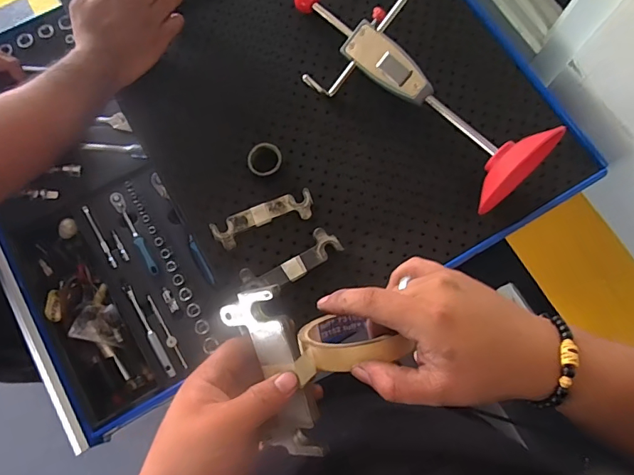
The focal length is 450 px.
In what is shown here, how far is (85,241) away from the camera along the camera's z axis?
59.5 centimetres

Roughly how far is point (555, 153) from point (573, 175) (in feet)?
0.112

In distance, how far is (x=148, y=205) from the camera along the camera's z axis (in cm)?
61.1

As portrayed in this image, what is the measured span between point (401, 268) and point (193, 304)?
31.6cm

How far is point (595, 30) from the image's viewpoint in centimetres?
55.4

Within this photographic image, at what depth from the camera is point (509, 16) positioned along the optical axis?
673 millimetres

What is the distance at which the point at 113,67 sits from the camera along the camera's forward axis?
54.1 centimetres

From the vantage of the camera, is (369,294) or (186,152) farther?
(186,152)

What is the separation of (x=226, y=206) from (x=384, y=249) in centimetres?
19.0

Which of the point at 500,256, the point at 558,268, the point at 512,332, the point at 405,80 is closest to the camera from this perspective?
the point at 512,332

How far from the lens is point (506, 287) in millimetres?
960

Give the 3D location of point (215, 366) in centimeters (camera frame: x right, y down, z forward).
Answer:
(-7.1, 9.1, 30.8)

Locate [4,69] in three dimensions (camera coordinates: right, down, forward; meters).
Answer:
(-0.423, -0.227, 0.607)

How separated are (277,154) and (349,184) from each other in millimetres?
92

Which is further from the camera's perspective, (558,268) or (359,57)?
(558,268)

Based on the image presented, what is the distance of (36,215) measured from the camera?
0.607 meters

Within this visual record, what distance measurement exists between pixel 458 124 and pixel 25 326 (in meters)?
0.563

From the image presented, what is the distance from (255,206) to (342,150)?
129 millimetres

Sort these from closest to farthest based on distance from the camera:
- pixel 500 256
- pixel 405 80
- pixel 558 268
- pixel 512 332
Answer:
pixel 512 332 < pixel 405 80 < pixel 558 268 < pixel 500 256

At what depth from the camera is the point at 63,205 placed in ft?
1.987

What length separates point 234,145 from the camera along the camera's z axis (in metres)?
0.553

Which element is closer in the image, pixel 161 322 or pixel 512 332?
pixel 512 332

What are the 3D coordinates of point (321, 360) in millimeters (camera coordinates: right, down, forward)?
(3, 89, 321)
